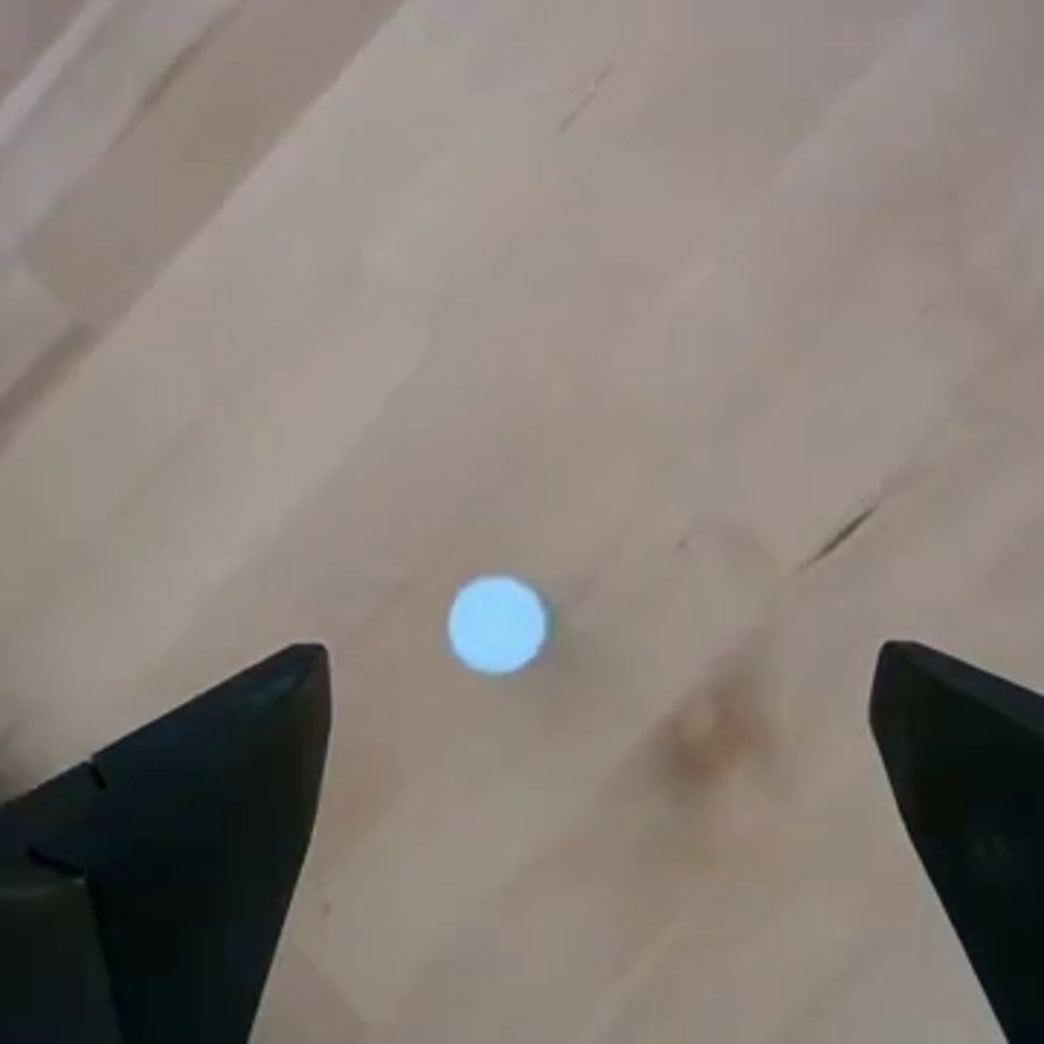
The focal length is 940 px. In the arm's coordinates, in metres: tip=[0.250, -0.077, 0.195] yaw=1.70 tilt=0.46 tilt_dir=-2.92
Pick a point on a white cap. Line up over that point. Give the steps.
White cap: pixel (497, 610)
Where the gripper would land: (571, 653)
Offset right in the image ≈ -0.021 m
Offset up in the image ≈ 0.013 m
Image right, in the arm's axes = (cos(yaw), sin(yaw)) = (cos(1.70), sin(1.70)) = (-0.129, 0.992)
Image up, in the arm's axes = (-sin(yaw), cos(yaw)) = (-0.992, -0.129)
Move = offset right × image right + offset up × image up = -0.021 × (-0.129, 0.992) + 0.013 × (-0.992, -0.129) = (-0.010, -0.023) m
Target = tip + move = (0.250, -0.077) + (-0.010, -0.023) = (0.240, -0.100) m
Length of the move = √((-0.010)² + (-0.023)²) = 0.025 m
Lined up to begin with (within 0.02 m)? 0.025 ≥ 0.02, so no
